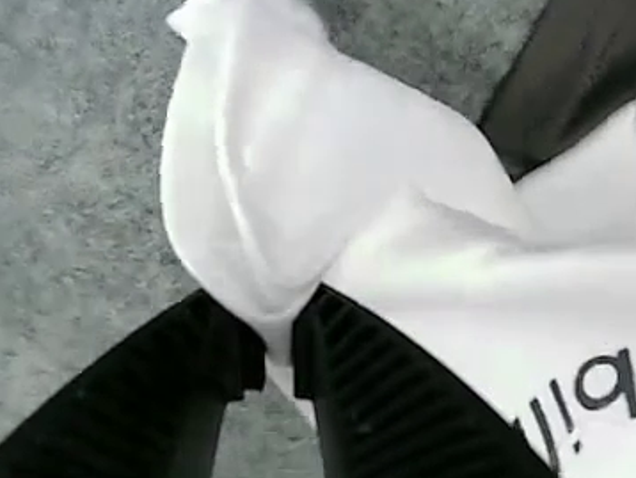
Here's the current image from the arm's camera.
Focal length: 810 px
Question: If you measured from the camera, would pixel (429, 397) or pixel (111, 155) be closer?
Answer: Pixel (429, 397).

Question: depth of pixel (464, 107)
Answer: Around 200 millimeters.

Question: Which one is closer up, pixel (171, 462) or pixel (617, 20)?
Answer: Pixel (171, 462).

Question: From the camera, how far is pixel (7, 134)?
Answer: Around 200 millimeters.

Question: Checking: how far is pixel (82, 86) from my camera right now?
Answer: Around 195 millimeters.

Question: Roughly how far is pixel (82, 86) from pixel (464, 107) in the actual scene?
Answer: Around 95 millimeters.

